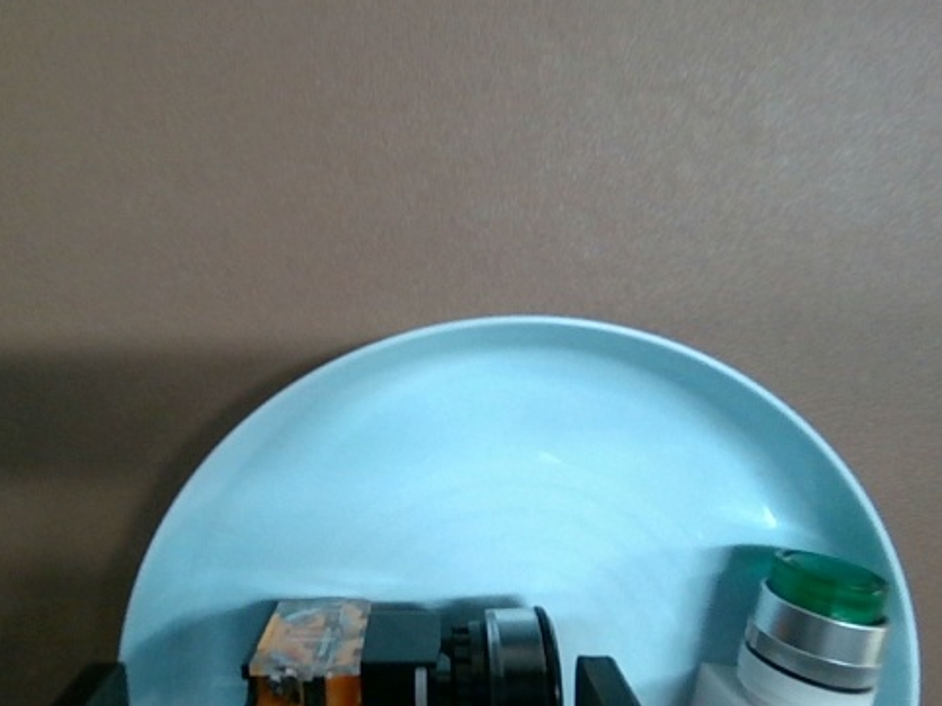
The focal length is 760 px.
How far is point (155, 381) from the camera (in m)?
0.180
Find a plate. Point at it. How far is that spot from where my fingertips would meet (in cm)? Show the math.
Where the fingertips would meet: pixel (356, 675), depth ≈ 16.4 cm
Plate: pixel (586, 470), depth ≈ 18.1 cm
Forward = object depth - fingertip depth = 18.1 - 16.4 = 1.7 cm
Right of the fingertips ≈ 5.4 cm
Down from the fingertips ≈ -4.3 cm
Distance = sqrt(forward^2 + right^2 + down^2) = sqrt(1.7^2 + 5.4^2 + (-4.3)^2) = 7.1 cm
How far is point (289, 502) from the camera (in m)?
0.181
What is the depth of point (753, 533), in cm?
18.3
